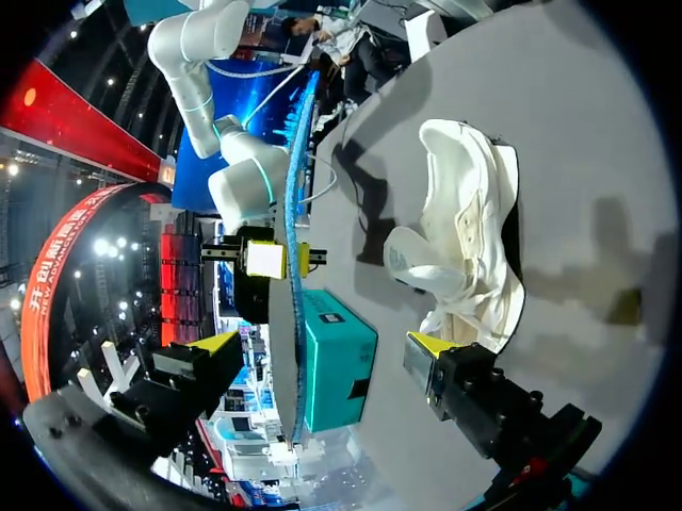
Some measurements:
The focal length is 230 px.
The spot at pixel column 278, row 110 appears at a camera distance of two thousand seventy millimetres.
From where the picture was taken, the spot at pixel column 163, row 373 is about fifty-eight millimetres away.
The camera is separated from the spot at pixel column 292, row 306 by one hundred seventeen millimetres.
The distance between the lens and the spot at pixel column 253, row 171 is three hundred fifty-four millimetres.
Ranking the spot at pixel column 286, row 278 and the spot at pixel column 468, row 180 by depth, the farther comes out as the spot at pixel column 468, row 180.
